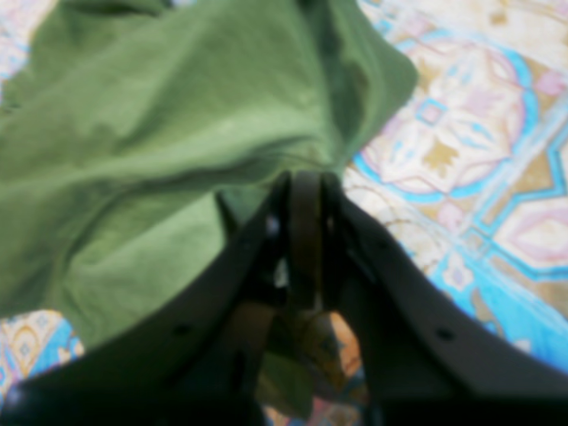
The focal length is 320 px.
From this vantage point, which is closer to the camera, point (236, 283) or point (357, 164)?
point (236, 283)

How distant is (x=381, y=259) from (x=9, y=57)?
0.439 metres

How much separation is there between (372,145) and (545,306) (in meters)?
0.102

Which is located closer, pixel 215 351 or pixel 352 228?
pixel 215 351

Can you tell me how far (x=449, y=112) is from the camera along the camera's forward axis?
15.2cm

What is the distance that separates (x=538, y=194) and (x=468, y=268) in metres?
0.043

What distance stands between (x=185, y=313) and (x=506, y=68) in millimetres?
171

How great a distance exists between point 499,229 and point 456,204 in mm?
21

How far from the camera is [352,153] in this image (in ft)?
0.513

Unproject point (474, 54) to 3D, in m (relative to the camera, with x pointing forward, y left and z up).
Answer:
(0.151, -0.094, 0.078)

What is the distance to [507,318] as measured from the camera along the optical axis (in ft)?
0.427

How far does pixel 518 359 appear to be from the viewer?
1.96 inches

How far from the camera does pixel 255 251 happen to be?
3.26 inches

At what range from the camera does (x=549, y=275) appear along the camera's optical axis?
0.412ft

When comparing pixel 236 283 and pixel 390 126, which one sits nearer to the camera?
pixel 236 283

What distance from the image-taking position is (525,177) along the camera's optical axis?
0.135 m

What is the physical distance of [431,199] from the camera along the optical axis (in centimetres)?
15.0

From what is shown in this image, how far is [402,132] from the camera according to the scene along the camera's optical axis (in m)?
0.159

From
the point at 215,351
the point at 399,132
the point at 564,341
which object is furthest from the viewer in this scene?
the point at 399,132

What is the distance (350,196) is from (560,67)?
110mm

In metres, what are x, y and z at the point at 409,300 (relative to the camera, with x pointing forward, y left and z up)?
(0.063, -0.025, -0.018)

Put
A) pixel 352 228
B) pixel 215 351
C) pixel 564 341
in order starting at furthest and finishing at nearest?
pixel 564 341
pixel 352 228
pixel 215 351

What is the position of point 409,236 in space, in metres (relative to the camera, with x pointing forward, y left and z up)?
(0.153, -0.061, -0.012)
